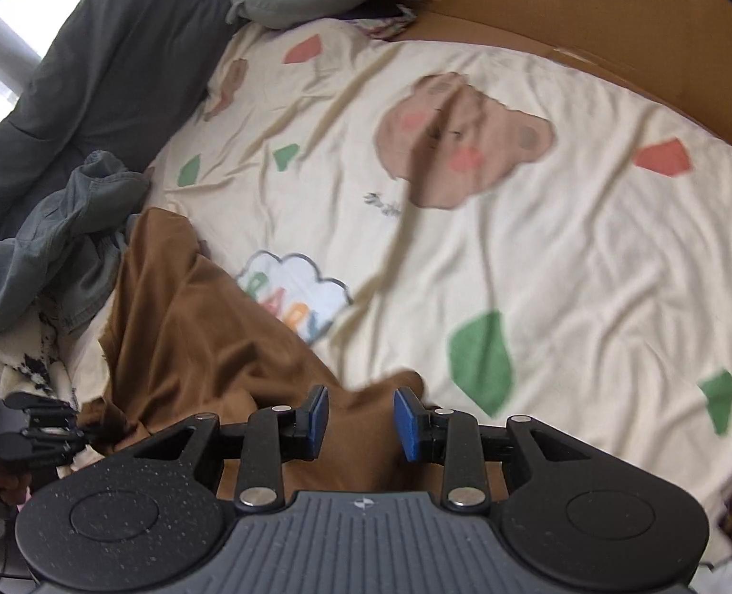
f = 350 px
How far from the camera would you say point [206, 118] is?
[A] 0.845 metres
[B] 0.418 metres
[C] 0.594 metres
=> [C]
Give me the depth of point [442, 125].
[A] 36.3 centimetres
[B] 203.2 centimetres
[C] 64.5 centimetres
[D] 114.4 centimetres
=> [A]
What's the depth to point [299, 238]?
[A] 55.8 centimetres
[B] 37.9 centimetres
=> [B]
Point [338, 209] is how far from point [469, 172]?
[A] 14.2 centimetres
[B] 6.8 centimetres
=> [A]
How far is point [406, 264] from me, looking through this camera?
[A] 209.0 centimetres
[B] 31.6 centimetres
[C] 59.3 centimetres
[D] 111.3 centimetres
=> [B]
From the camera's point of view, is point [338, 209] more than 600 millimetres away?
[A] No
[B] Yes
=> [A]
